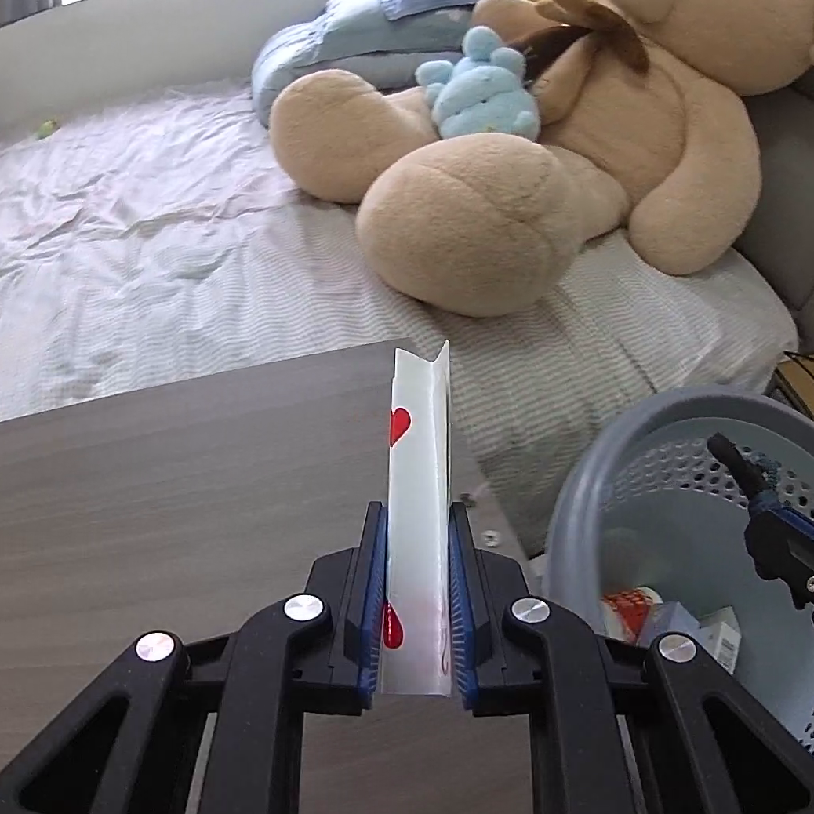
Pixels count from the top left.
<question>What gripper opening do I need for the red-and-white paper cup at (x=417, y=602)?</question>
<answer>1.5 cm</answer>
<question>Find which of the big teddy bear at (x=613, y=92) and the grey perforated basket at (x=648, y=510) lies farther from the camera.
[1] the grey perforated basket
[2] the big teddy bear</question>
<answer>2</answer>
